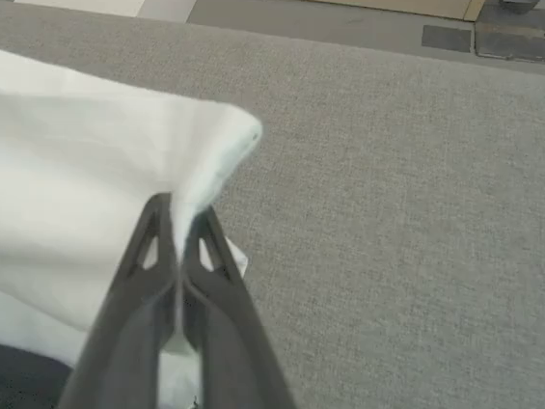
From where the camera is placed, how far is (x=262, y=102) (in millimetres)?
297

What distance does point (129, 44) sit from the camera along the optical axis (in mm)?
327

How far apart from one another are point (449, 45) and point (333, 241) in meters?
0.660

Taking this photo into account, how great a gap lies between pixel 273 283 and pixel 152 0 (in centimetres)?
59.3

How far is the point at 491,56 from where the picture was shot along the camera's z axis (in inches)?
30.93

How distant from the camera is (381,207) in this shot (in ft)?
0.863

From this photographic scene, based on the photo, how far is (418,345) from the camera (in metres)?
0.229

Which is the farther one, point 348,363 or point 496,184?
point 496,184

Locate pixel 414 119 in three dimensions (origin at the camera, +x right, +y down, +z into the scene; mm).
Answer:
(80, -50, 296)

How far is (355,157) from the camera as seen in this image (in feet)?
0.915

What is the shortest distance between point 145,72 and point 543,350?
25.7cm

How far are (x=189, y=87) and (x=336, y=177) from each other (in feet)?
0.356

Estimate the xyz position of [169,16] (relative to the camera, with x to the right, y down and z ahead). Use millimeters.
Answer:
(-169, -318, 767)

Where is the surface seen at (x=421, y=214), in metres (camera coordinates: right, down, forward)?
(0.072, 0.004, 0.263)

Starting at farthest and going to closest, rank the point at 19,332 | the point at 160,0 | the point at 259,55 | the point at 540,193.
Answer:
the point at 160,0 > the point at 259,55 > the point at 540,193 > the point at 19,332

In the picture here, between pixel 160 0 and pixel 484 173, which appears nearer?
pixel 484 173

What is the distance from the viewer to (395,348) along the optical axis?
0.749 feet

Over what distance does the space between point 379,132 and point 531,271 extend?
0.099 m

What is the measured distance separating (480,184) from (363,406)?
0.426ft

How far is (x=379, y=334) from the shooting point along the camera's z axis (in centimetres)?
23.1

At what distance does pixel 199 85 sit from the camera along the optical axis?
0.992ft

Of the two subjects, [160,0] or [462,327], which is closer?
[462,327]

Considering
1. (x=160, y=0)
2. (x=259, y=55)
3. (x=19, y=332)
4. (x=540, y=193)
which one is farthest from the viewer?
(x=160, y=0)
